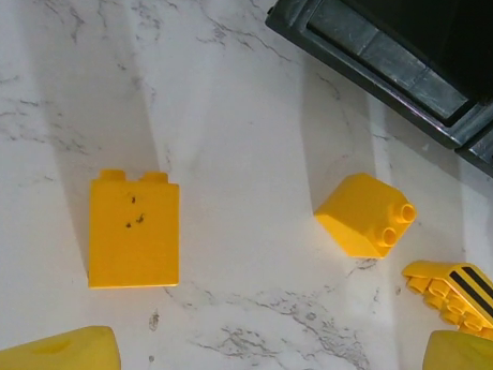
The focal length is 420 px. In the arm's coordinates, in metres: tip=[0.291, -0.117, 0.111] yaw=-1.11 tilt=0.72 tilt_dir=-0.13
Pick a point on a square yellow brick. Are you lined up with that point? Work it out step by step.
Square yellow brick: pixel (134, 213)
Going straight down, the gripper lands at: (172, 298)
Gap right in the image: about -0.022 m
Gap up in the image: about 0.035 m
Image right, in the arm's axes = (cos(yaw), sin(yaw)) = (cos(-1.11), sin(-1.11)) = (0.445, -0.896)
Image up, in the arm's axes = (-sin(yaw), cos(yaw)) = (0.896, 0.445)
Move = gap right * image right + gap up * image up = -0.022 * (0.445, -0.896) + 0.035 * (0.896, 0.445) = (0.022, 0.035) m
Target = tip + move = (0.291, -0.117) + (0.022, 0.035) = (0.313, -0.082) m
Distance to move = sqrt(0.022^2 + 0.035^2) = 0.041 m
Lined up (within 0.02 m)? 0.041 >= 0.02, so no
